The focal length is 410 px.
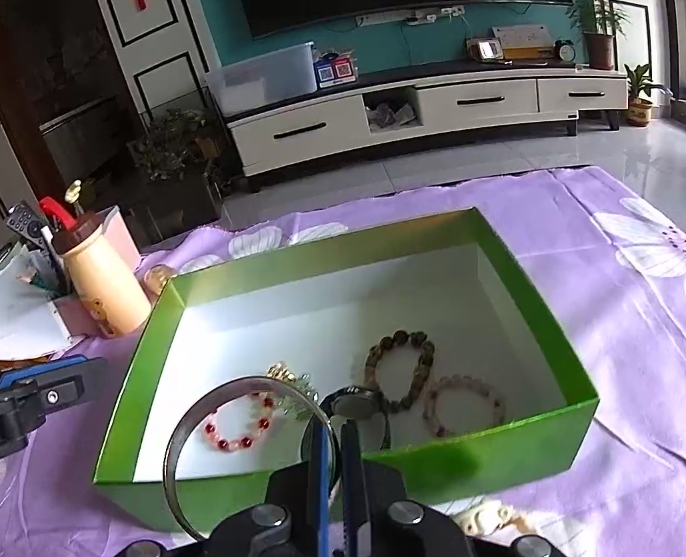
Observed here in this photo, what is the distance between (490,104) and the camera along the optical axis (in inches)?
67.57

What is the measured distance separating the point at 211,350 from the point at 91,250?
178 millimetres

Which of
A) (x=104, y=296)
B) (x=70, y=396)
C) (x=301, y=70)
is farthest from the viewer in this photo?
(x=301, y=70)

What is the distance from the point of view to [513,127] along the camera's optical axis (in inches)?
72.50

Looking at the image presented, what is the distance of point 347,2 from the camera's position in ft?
5.391

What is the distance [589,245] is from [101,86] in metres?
3.930

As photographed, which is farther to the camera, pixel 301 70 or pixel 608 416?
pixel 301 70

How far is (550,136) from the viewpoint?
184.1 cm

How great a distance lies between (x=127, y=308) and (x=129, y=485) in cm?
28.8

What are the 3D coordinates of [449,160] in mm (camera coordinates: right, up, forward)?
(473, 537, 1759)

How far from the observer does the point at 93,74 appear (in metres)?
2.862

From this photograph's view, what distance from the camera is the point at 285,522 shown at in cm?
7.2

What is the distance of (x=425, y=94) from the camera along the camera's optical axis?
5.539 ft

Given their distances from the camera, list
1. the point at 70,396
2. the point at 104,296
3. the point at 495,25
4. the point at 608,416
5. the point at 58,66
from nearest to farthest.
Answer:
1. the point at 70,396
2. the point at 608,416
3. the point at 104,296
4. the point at 495,25
5. the point at 58,66

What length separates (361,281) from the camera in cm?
35.8

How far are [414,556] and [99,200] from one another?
11.334 feet

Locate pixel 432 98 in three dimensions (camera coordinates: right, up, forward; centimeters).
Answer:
(39.8, 82.0, 169.6)

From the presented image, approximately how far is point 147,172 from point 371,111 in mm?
1115

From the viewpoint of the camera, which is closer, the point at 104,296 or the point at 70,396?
the point at 70,396

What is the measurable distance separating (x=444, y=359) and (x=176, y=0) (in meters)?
2.121

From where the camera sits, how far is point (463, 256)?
1.142 feet

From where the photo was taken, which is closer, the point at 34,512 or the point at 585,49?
the point at 34,512

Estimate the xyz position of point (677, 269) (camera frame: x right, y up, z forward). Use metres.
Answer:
(0.333, 0.022, 0.309)
